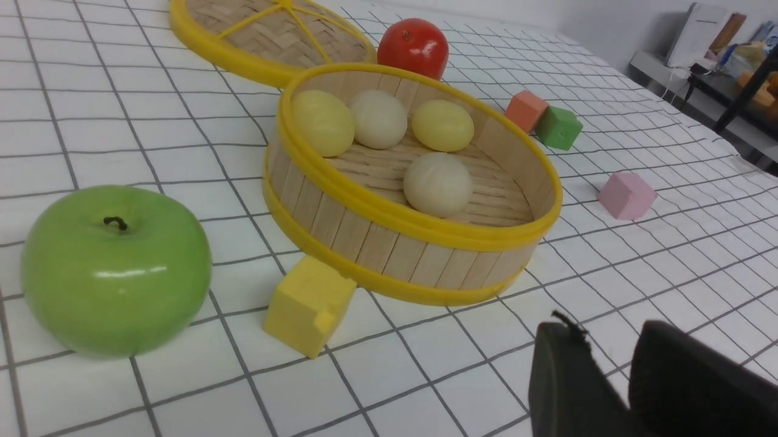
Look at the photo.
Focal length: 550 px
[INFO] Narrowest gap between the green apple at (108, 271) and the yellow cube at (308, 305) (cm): 4 centimetres
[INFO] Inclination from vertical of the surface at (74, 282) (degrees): 35 degrees
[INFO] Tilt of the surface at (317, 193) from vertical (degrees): 1 degree
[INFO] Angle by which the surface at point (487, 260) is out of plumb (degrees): 2 degrees
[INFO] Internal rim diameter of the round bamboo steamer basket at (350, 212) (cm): 21 centimetres
